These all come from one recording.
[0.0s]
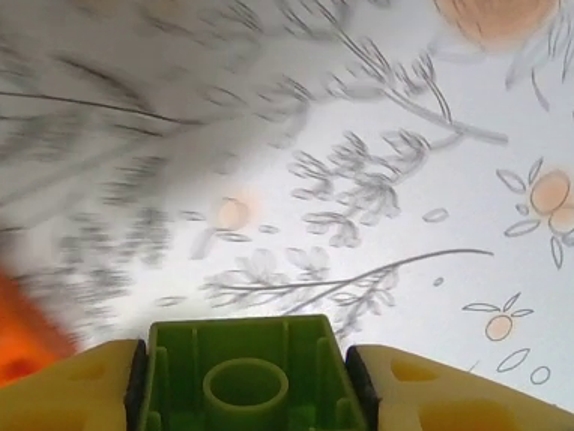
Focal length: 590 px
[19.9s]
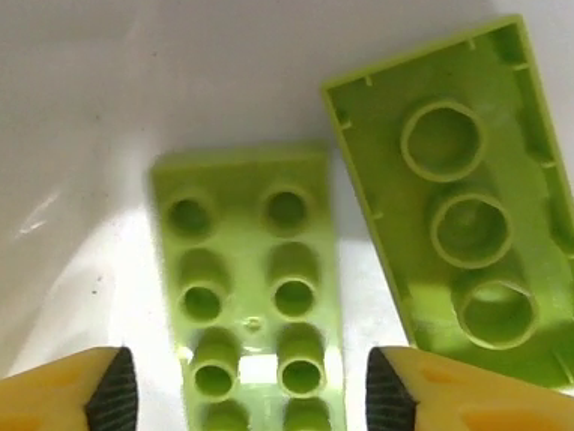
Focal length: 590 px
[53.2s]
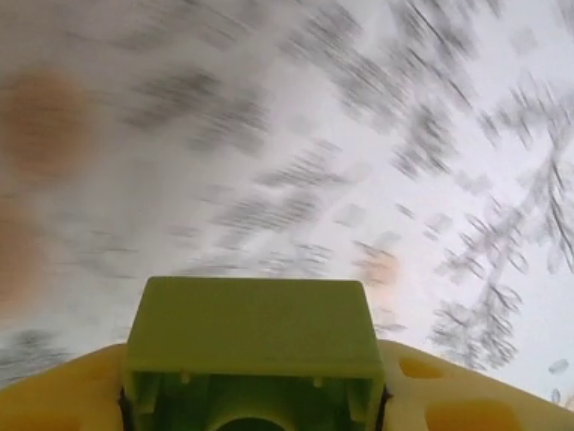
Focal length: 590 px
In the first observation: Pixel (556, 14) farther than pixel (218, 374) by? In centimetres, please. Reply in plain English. About 7.6 cm further away.
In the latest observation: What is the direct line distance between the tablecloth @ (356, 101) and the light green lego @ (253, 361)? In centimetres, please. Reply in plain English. That's roughly 9.2 cm.
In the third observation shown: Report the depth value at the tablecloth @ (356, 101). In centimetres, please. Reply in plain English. 14.8 cm.
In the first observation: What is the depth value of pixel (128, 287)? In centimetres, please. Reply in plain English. Depth: 15.3 cm.
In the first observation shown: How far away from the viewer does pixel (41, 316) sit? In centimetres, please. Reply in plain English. About 14.6 cm from the camera.
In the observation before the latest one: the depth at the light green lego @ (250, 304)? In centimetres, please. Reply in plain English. About 11.0 cm.
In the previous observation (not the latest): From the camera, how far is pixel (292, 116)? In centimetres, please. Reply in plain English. Estimated at 10.6 cm.
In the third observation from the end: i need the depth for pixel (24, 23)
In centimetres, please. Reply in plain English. I'd say 13.1 cm.
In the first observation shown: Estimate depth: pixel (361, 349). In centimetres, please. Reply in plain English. Somewhere near 9.0 cm.
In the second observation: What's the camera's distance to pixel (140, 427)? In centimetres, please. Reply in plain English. Roughly 13.4 cm from the viewpoint.
